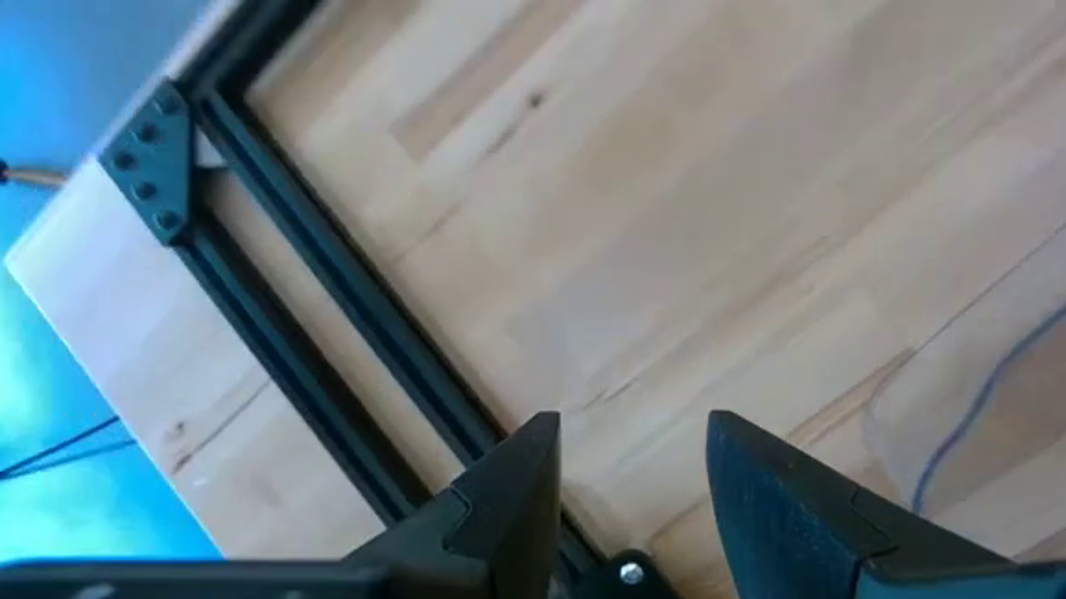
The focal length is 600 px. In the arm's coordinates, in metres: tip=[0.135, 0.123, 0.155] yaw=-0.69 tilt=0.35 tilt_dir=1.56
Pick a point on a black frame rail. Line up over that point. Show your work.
Black frame rail: at (196, 104)
Going straight down, the gripper lands at: (694, 350)
Gap right in the image: about -0.249 m
Gap up in the image: about 0.123 m
Image right, in the arm's axes = (cos(yaw), sin(yaw)) = (cos(-0.69), sin(-0.69)) = (0.771, -0.637)
Image up, in the arm's axes = (-sin(yaw), cos(yaw)) = (0.637, 0.771)
Move = gap right * image right + gap up * image up = -0.249 * (0.771, -0.637) + 0.123 * (0.637, 0.771) = (-0.114, 0.253) m
Target = tip + move = (0.135, 0.123) + (-0.114, 0.253) = (0.021, 0.376) m
Distance to move = sqrt((-0.114)^2 + 0.253^2) = 0.277 m
Lined up before moving (within 0.02 m)? 0.277 >= 0.02, so no
